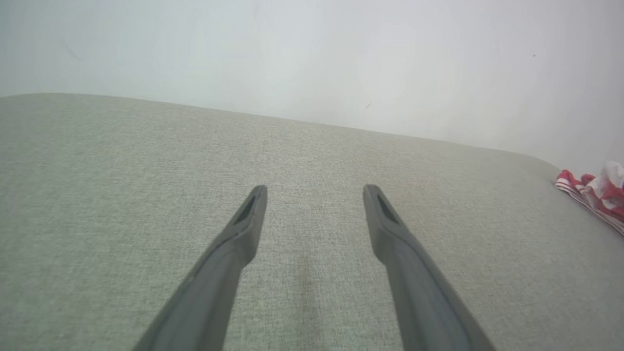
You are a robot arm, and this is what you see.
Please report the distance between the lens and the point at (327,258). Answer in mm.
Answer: 170mm.
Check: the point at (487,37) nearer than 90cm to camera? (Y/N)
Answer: Y.
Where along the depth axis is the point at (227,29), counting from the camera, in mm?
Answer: 420mm.
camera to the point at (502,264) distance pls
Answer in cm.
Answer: 20.4cm.
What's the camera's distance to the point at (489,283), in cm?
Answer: 18.6cm.
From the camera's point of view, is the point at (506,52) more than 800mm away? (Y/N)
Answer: N.
